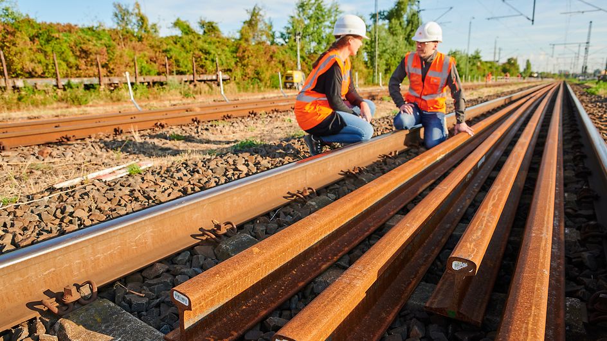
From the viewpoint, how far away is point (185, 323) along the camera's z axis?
1.37m

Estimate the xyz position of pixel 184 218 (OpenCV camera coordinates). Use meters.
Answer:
(-0.73, 0.30, 2.30)

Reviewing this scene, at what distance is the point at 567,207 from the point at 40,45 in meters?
19.8

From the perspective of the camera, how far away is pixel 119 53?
18484 mm

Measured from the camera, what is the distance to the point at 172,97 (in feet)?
57.9

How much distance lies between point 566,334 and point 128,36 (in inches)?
939

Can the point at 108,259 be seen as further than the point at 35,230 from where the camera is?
No

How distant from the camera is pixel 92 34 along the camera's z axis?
18797 millimetres

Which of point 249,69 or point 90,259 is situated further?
point 249,69

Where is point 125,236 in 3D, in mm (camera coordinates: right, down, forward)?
(-942, 346, 1979)

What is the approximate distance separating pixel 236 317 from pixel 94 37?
20.9 meters

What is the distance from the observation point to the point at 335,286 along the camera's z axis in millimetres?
1454

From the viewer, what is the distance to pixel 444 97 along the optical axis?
5422mm

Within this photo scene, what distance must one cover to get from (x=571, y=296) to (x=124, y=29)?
2494cm

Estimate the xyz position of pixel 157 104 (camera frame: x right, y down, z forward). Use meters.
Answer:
(-5.70, -2.56, 14.60)

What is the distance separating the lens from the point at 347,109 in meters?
4.55

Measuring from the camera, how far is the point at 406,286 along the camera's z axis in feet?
6.07

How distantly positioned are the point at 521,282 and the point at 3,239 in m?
2.97

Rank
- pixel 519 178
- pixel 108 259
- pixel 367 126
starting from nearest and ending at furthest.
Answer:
pixel 108 259 → pixel 519 178 → pixel 367 126

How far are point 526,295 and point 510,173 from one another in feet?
7.02

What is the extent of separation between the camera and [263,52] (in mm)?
26078

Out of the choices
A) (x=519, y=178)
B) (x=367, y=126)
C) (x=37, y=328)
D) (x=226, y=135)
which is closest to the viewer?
(x=37, y=328)

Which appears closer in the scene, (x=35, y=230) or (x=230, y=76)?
(x=35, y=230)
